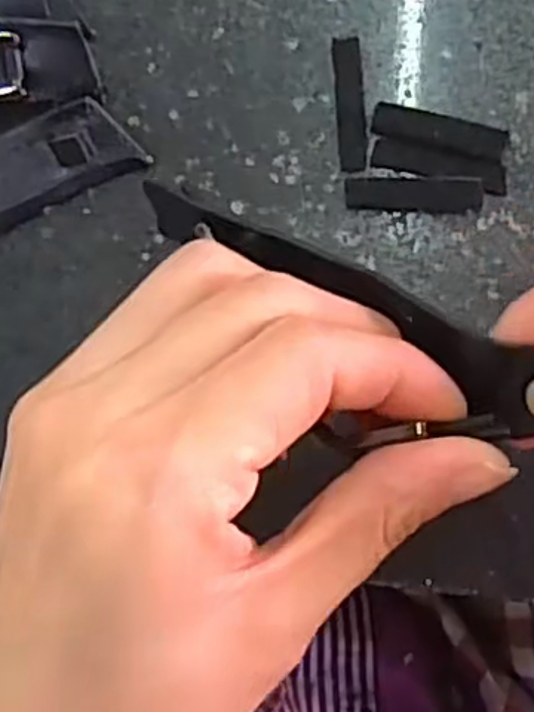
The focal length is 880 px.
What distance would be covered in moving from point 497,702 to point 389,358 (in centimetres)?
25.2

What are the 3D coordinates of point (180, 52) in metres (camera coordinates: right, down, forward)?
(-0.026, -0.092, 0.262)

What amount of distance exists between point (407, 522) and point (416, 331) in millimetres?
37

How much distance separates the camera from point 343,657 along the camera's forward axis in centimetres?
38.0

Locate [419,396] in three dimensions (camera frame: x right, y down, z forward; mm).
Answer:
(28, 7, 163)

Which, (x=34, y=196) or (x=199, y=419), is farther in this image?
(x=34, y=196)

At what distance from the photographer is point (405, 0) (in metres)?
0.26

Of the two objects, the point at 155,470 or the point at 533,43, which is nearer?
the point at 155,470

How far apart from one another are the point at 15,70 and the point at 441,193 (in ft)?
0.41

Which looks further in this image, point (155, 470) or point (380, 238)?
point (380, 238)

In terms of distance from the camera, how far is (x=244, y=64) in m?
0.26

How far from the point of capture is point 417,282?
0.837 ft

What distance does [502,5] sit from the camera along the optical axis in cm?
25.5

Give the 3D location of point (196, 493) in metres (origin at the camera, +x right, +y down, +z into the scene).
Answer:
(-0.010, 0.020, 0.138)

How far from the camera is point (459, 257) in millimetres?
254

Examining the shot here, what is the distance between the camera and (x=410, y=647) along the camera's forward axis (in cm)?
37.4

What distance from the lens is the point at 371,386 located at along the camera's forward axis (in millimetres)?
156

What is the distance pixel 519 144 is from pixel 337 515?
14.5 cm

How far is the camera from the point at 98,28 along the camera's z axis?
263 mm

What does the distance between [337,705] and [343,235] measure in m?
0.22

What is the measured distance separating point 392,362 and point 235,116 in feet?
0.42
